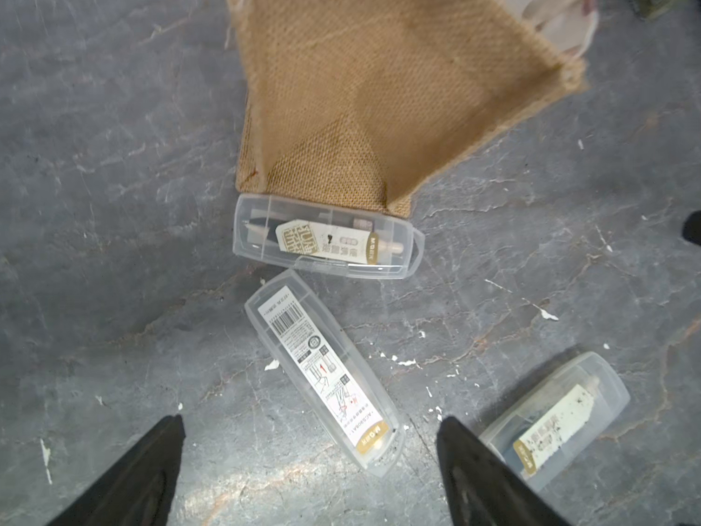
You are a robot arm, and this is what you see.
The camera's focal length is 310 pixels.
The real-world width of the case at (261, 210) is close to 4.4 cm.
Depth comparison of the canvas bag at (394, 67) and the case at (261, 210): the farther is the case.
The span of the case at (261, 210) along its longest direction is 13.9 cm.
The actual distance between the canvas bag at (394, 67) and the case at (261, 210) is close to 11.3 cm.
